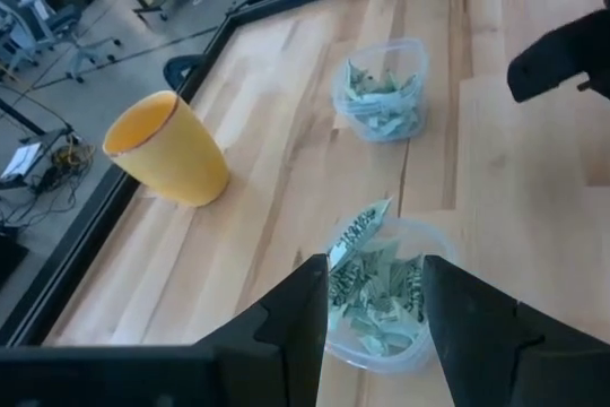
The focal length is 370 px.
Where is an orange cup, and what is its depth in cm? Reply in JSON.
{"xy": [160, 145], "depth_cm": 32.4}
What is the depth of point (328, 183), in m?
0.348
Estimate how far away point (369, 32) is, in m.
0.478
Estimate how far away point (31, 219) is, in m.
2.450
